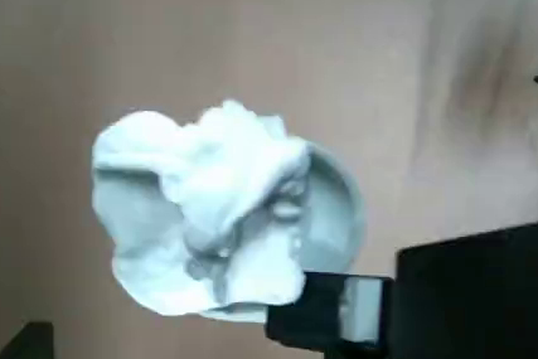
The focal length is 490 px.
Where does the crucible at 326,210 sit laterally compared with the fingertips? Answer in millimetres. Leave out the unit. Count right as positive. +40
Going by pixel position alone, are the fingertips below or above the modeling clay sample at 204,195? below
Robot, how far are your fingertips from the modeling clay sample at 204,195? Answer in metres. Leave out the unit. 0.055
